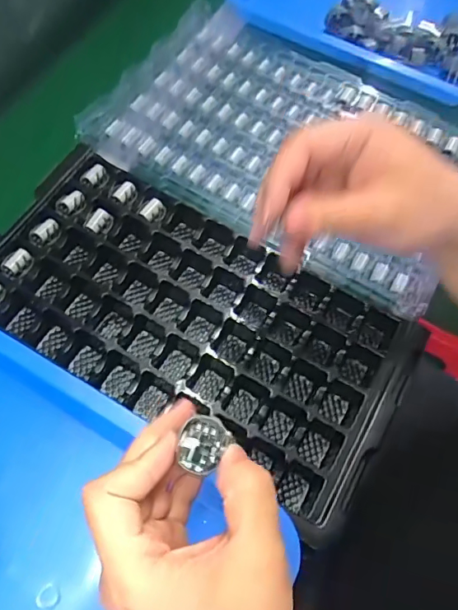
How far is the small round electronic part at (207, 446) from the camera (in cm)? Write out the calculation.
Opposite edges: (218, 418), (185, 470)
Actual size ≈ 3.1 cm
Size in pixels = √((218 − 185)² + (470 − 418)²) = 62 px
Focal length ≈ 470 px
Distance from the camera = focal length × actual size / size in pixels = 470 × 3.1 / 62 = 23.5 cm
